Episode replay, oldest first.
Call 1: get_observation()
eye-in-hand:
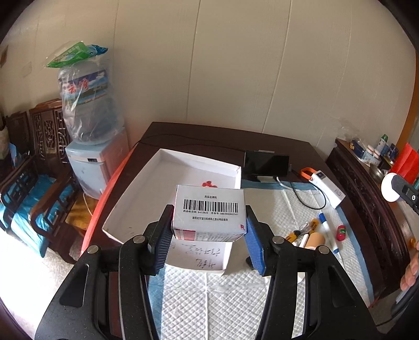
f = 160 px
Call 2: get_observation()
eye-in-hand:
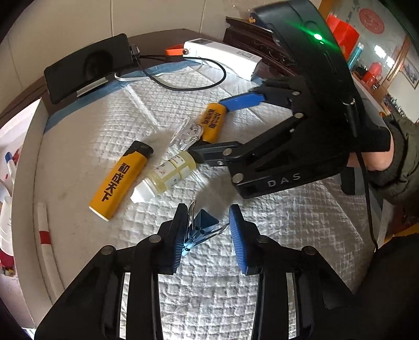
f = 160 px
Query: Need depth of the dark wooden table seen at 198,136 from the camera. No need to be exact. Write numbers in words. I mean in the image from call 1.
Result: Sixty-five centimetres.
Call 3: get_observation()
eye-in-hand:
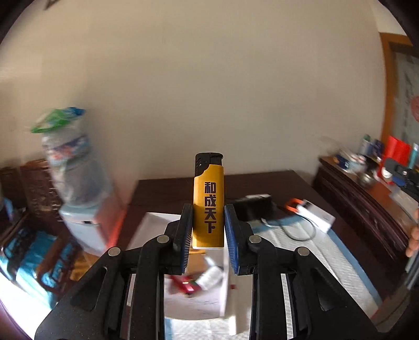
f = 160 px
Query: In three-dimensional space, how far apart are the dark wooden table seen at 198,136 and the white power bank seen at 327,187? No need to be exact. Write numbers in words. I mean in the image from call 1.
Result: Fifty-three centimetres.
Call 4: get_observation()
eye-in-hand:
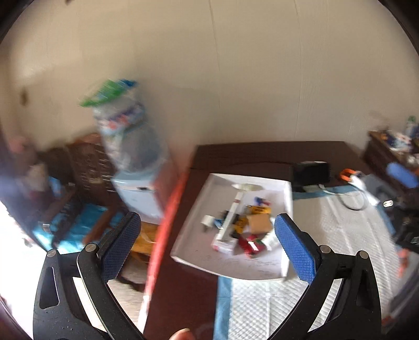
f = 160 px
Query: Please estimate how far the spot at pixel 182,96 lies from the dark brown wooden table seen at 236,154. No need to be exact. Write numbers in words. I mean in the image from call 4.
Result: Thirty-six centimetres.
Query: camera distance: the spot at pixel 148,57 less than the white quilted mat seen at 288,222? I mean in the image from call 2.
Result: No.
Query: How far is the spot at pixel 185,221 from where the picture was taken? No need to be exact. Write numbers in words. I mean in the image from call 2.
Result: Ten centimetres.
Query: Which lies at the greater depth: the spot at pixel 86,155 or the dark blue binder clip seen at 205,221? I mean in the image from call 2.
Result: The spot at pixel 86,155.
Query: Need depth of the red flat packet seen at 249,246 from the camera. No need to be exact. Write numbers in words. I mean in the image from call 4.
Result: Thirty-three centimetres.
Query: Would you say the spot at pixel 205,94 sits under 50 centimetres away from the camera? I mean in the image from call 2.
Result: Yes.
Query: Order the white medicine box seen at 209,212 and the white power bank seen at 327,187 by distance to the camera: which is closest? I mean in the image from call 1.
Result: The white medicine box.
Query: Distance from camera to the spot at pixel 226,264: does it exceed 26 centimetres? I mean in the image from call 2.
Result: No.
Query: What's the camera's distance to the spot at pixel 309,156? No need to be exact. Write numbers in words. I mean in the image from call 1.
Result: Sixty-six centimetres.
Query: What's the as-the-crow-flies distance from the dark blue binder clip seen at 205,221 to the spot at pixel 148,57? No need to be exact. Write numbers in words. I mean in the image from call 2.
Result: Thirty-four centimetres.
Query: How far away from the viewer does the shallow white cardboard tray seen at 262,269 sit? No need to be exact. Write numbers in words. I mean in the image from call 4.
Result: Twenty-nine centimetres.
